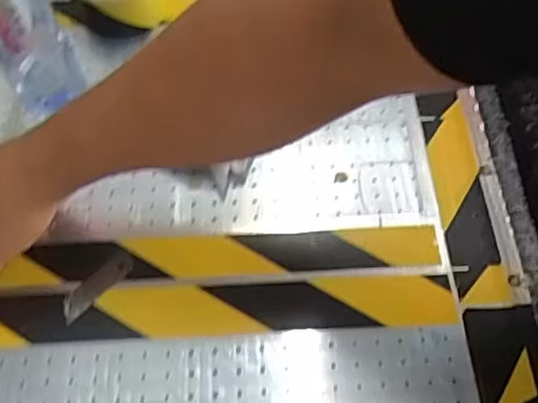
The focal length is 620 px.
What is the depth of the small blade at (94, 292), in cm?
45.2
